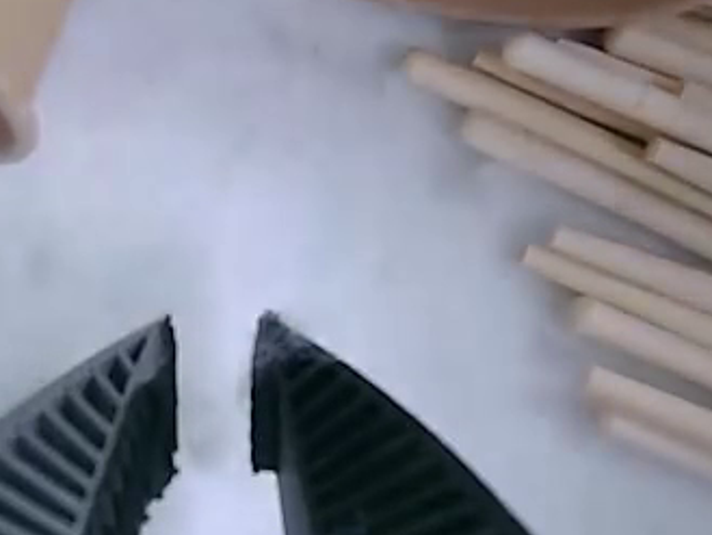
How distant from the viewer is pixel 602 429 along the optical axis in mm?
146

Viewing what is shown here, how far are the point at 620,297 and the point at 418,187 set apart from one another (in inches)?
1.25

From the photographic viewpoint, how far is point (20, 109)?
0.094 metres

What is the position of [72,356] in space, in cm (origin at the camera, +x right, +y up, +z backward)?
(-3.9, -1.3, -13.4)

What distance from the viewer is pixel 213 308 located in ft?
0.453

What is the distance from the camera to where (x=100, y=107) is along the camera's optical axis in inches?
5.42

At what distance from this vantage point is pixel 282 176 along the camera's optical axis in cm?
14.1

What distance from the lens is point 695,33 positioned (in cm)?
14.8

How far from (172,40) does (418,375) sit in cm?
6.0

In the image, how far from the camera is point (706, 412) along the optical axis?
145 mm

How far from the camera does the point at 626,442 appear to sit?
14.7 cm

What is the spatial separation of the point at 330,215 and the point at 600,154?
39 mm

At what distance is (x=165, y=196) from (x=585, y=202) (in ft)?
0.202

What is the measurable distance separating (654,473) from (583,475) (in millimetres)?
10

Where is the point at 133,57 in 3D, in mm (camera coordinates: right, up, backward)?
(-33, 31, -139)

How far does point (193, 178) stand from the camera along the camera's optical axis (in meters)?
0.139

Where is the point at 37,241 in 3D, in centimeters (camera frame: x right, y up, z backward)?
(-4.5, 0.3, -13.5)
